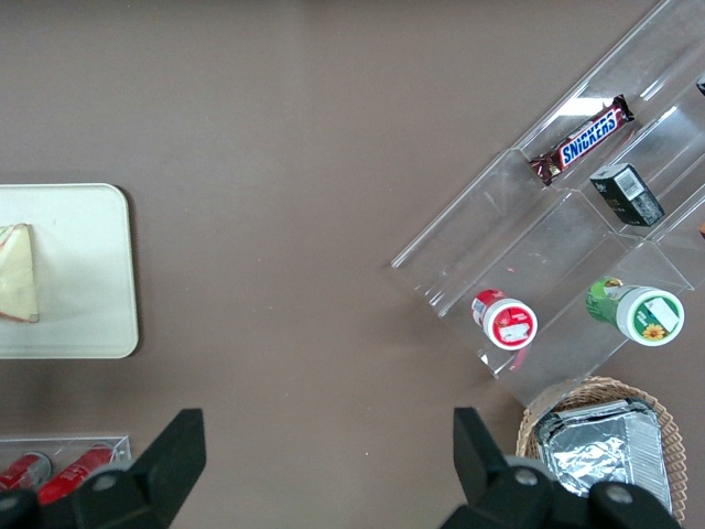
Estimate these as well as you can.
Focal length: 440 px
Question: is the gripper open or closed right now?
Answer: it's open

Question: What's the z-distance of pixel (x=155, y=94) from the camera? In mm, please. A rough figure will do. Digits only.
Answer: 596

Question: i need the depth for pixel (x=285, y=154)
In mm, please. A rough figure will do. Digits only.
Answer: 600

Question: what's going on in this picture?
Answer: a black gripper is above a brownish-grey table holding a white tray with a pale wedge of food, clear trays with a candy bar, small containers and red items, and a wicker basket with a shiny silver package.

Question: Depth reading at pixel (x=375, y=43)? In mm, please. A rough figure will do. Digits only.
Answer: 573

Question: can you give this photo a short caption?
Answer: A robot gripper hovers over a table with snacks and containers in clear trays.

